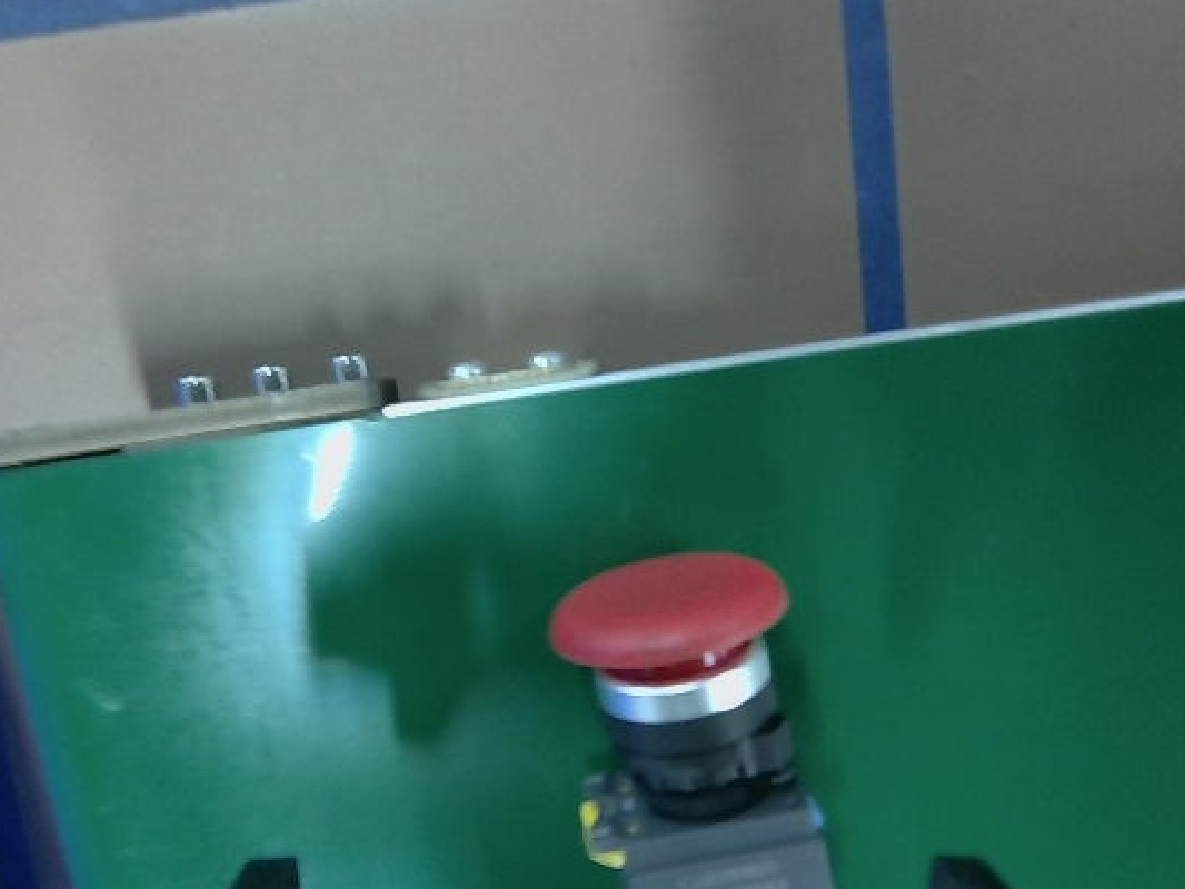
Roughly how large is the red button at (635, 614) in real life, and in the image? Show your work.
True size ≈ 4.3 cm
Edge pixels: (550, 628), (786, 592)
Size in the image = √((786 − 550)² + (628 − 592)²) = 239 px
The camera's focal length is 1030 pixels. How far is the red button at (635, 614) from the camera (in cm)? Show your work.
Distance from the camera = focal length × true size / size in the image = 1030 × 4.3 / 239 = 18.5 cm
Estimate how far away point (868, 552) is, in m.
0.190
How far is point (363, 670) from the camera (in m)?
0.194
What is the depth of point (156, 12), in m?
0.238
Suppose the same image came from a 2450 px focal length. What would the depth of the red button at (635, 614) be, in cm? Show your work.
Distance from the camera = focal length × true size / size in the image = 2450 × 4.3 / 239 = 44.1 cm
